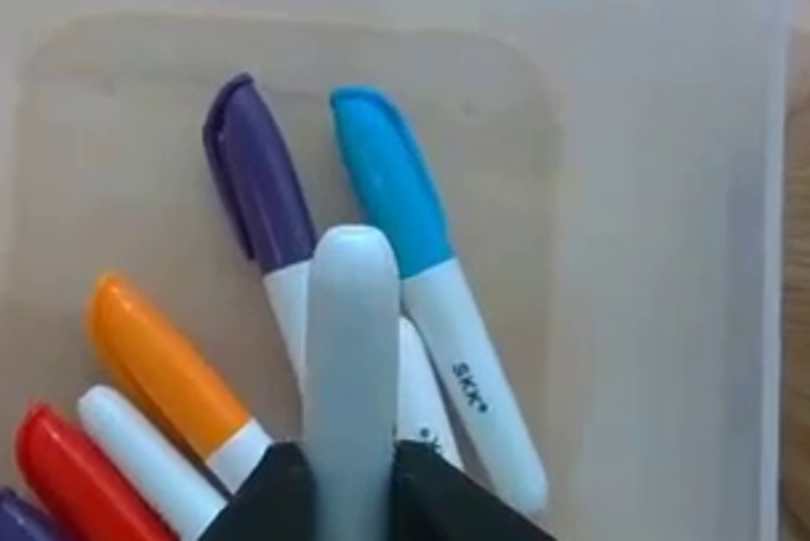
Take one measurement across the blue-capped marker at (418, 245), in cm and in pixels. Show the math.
Actual span ≈ 8.8 cm
Edge pixels: (352, 89), (533, 513)
Apparent span = √((533 - 352)² + (513 - 89)²) = 461 px
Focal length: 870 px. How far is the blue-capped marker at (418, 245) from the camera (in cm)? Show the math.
Distance = focal length × actual span / apparent span = 870 × 8.8 / 461 = 16.6 cm
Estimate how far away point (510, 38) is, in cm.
17.9
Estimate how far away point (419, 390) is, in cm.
15.8
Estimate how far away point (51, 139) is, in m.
0.18
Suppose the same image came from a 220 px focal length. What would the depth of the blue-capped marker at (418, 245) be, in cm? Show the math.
Distance = focal length × actual span / apparent span = 220 × 8.8 / 461 = 4.2 cm
